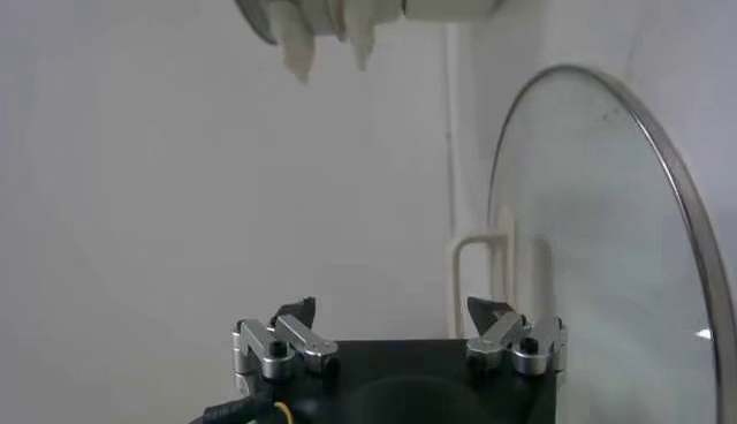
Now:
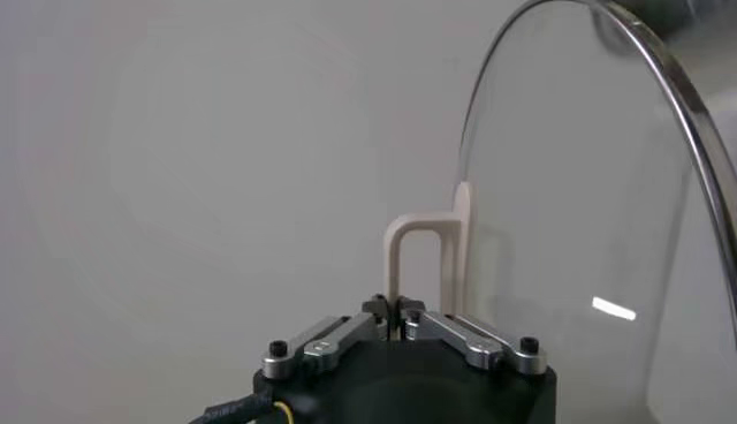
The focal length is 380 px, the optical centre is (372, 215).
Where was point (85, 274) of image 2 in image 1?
out of view
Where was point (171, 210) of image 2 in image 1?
[38, 234]
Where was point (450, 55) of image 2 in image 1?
[256, 73]
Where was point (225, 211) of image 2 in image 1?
[88, 228]
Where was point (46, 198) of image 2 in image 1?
out of view
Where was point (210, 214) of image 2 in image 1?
[75, 233]
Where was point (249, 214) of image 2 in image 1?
[111, 227]
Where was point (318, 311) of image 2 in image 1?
[183, 303]
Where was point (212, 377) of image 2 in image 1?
[96, 382]
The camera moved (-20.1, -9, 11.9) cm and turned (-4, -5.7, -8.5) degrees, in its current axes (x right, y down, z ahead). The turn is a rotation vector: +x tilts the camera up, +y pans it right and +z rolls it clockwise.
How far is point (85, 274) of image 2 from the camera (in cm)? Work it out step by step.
Match in image 1: out of view, so can't triangulate
Estimated depth ≈ 63.7 cm
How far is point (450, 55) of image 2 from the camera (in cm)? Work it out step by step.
Match in image 1: (256, 73)
Lens distortion: small
With the camera's turn undone = (256, 73) rotated by (4, 5.7, 8.5) degrees = (317, 32)
Shift in x = 317 - 450 = -133 px
Pixels from centre = 317 - 372 = -55 px
Depth = (focal length * move right - pixels from centre * move ahead) / shift = (380 * (-20.1) - (-55) * 11.9) / (-133) = (-7638 - (-654.5)) / (-133) = -6983.5 / (-133) = 52.5 cm
